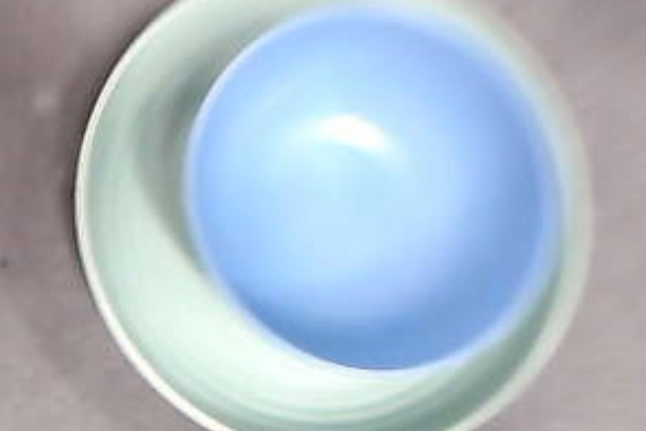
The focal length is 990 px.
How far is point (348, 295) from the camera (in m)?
0.391
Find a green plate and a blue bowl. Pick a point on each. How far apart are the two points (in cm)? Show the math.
Green plate: at (269, 396), depth: about 38.8 cm
Blue bowl: at (372, 181), depth: about 40.5 cm
Difference across the image: about 9.6 cm
Depth difference = 40.5 - 38.8 = 1.7 cm
Straight-line distance = sqrt(difference across the image^2 + depth difference^2) = sqrt(9.6^2 + 1.7^2) = 9.7 cm
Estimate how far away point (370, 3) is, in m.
0.414
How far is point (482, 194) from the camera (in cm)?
38.2
